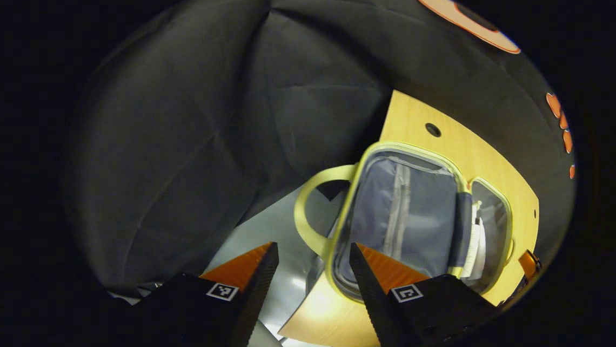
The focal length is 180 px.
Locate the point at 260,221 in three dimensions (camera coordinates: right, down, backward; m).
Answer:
(-0.318, 0.359, -1.060)

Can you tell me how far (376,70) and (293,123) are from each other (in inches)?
12.96

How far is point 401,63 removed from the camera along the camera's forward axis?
304 millimetres

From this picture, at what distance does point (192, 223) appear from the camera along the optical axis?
50.3cm

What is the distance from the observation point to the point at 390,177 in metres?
0.26

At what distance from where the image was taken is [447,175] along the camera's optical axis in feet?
0.78

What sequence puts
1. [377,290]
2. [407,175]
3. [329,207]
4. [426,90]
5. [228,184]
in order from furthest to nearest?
[329,207] → [228,184] → [426,90] → [407,175] → [377,290]

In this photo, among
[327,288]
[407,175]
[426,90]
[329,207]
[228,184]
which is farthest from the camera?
[329,207]

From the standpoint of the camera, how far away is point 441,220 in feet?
0.67

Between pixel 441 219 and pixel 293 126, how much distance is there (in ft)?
1.67

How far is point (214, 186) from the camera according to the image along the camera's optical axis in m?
0.52

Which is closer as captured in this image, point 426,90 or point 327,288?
point 327,288

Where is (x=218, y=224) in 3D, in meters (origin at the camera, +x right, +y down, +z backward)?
(-0.421, 0.270, -0.691)

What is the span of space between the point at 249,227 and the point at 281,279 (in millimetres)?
437

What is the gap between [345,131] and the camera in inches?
24.81

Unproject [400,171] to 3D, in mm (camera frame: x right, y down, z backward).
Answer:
(155, -3, -258)

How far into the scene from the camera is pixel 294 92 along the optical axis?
430mm

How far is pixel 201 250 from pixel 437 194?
3.158 ft

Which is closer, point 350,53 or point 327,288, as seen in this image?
point 327,288

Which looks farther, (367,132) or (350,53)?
(367,132)

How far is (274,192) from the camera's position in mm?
972

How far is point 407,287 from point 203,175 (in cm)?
53.5

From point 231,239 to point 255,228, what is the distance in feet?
0.63
